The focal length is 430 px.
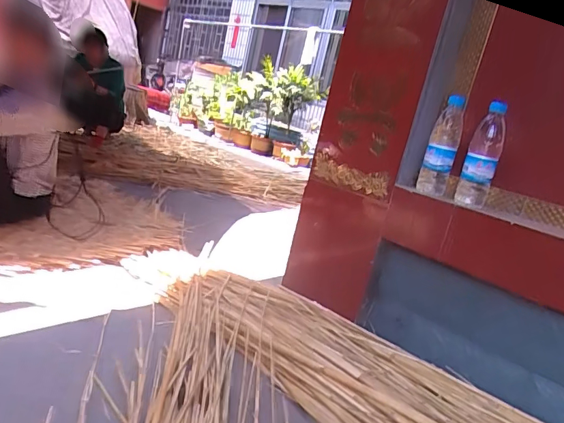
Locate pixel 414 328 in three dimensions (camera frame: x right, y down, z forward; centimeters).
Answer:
(31.4, 27.8, 101.7)

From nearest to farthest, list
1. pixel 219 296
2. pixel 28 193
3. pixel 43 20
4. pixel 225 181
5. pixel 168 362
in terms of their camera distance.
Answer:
1. pixel 168 362
2. pixel 219 296
3. pixel 28 193
4. pixel 43 20
5. pixel 225 181

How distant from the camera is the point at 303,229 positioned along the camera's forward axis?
1897 millimetres

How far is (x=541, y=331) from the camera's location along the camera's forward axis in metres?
0.857

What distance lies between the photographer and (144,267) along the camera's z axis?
156.2cm

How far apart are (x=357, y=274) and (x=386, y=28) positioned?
1.319 meters

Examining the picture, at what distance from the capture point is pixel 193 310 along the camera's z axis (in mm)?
1066

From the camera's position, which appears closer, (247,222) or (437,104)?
(437,104)

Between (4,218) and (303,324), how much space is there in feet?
4.459

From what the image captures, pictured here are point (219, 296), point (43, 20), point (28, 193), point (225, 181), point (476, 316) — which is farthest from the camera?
point (225, 181)

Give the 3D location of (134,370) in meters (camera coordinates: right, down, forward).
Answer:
(-0.287, 0.309, 0.832)

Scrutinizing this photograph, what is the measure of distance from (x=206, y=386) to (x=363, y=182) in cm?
56.8

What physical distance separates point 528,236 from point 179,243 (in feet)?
4.172

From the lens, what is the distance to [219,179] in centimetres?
284.7

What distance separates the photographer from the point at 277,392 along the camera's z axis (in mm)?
849

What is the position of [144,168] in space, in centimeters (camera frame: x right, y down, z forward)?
(-84.9, -26.8, 265.3)

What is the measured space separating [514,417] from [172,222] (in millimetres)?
1591

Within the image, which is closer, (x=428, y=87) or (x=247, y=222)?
(x=428, y=87)

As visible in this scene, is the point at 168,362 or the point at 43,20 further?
the point at 43,20

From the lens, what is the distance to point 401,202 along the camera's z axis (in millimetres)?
996

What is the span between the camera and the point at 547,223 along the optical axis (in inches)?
33.24

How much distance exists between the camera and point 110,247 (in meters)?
1.600

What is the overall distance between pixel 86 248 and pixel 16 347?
70.5 centimetres
